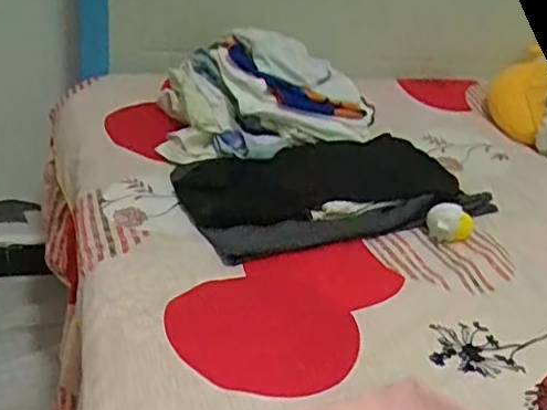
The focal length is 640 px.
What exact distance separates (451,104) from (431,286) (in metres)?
0.755

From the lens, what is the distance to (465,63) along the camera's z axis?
1738 millimetres

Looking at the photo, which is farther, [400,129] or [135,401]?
[400,129]

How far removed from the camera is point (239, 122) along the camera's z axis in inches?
46.87

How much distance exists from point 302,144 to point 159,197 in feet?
1.026

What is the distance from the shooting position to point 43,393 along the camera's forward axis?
130.6cm

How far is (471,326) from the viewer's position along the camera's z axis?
0.791 meters

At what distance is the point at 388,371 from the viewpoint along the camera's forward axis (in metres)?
0.688

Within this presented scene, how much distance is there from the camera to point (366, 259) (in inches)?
36.29

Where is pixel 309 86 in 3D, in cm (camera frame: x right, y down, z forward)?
(6.7, -21.7, 118.0)

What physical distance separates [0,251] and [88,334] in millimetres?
1149

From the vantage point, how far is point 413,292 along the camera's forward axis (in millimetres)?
849

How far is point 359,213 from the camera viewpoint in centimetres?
98.3

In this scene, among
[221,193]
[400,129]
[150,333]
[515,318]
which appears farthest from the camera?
[400,129]

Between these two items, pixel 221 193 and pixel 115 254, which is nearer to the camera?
pixel 115 254

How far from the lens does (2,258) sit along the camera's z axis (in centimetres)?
177.7

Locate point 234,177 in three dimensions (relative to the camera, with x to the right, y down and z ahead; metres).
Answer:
(-0.068, -0.048, 1.119)

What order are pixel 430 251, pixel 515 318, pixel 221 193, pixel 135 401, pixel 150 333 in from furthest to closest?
pixel 221 193 → pixel 430 251 → pixel 515 318 → pixel 150 333 → pixel 135 401

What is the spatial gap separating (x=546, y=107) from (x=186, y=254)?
0.882 m

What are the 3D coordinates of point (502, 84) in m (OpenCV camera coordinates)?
(0.507, -0.267, 1.436)

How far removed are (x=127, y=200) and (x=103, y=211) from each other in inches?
1.65

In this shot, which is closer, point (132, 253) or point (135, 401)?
point (135, 401)

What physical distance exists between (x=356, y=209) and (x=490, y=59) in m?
0.985
